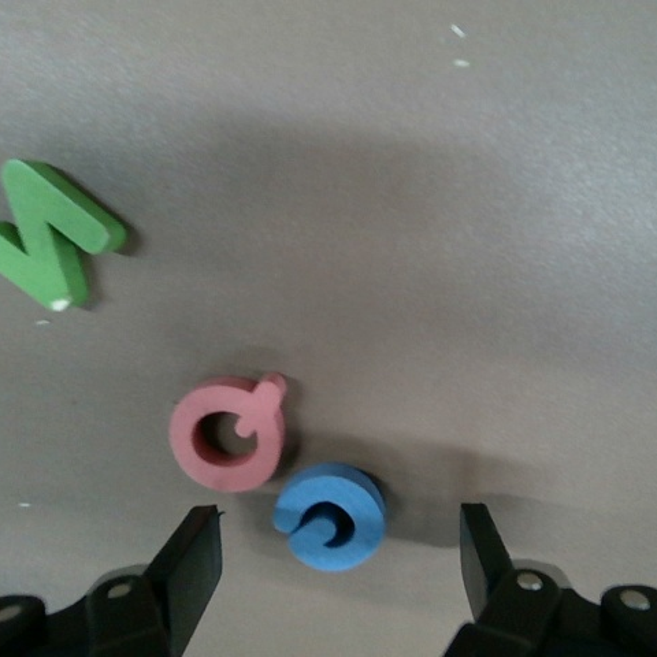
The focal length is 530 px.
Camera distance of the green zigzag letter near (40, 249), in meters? Approximately 0.140m
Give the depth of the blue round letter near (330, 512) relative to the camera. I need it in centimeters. Approximately 15.5cm
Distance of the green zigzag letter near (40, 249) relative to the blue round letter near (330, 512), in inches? Approximately 4.2in
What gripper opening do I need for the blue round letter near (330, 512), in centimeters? Approximately 3.1cm
